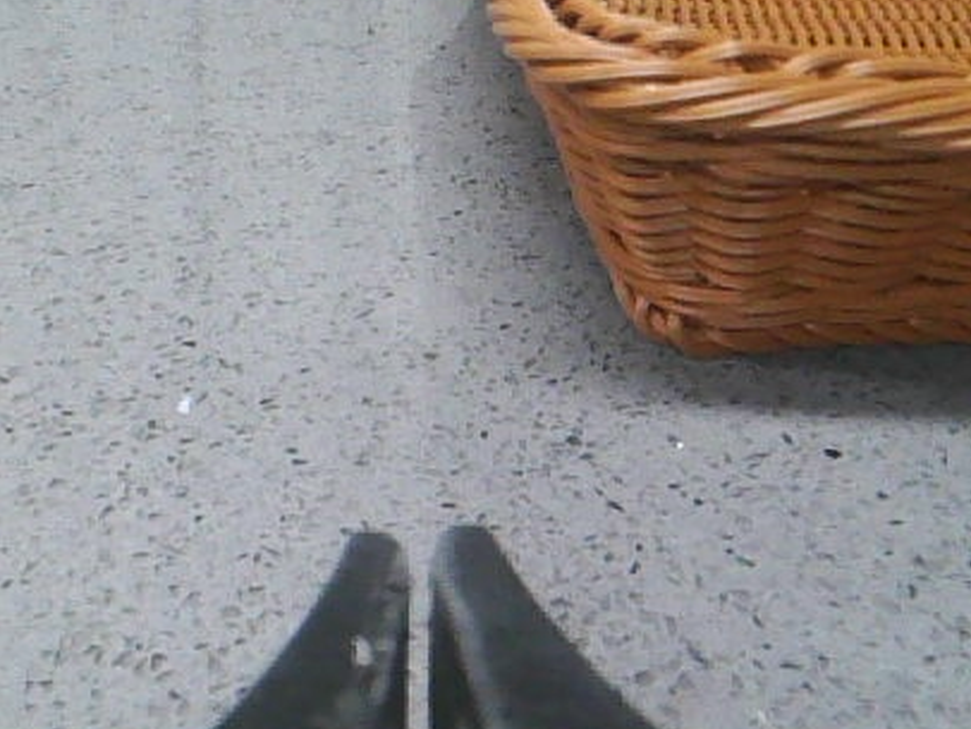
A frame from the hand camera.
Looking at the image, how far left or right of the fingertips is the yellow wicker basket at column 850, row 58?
Right 6.3 cm
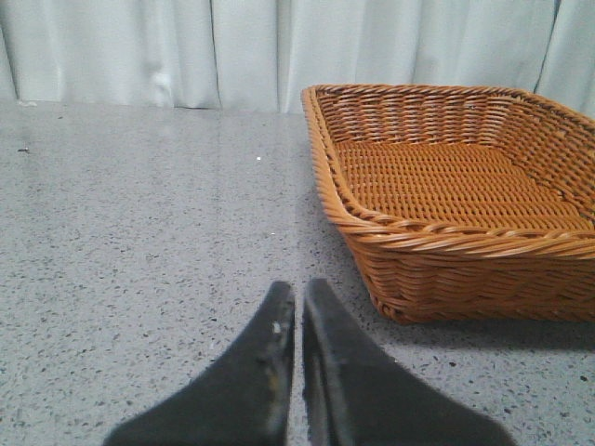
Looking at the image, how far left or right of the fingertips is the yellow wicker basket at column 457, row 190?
Right 13.5 cm
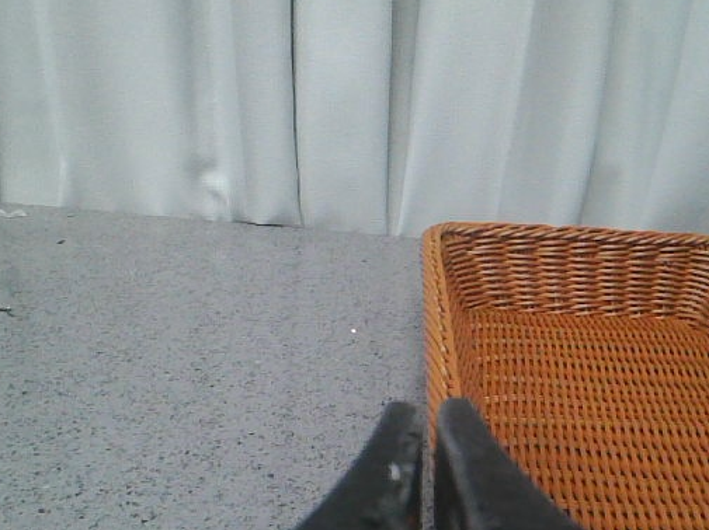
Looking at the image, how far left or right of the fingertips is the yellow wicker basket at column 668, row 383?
Right 15.0 cm
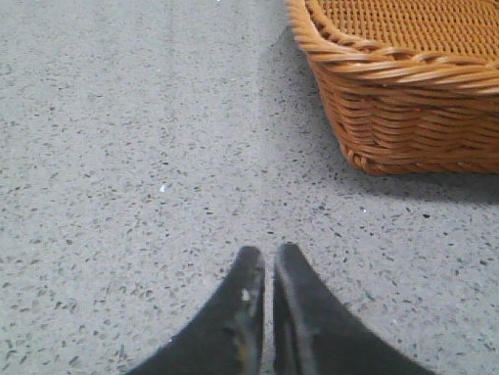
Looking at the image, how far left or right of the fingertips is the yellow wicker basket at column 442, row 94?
Right 6.4 cm
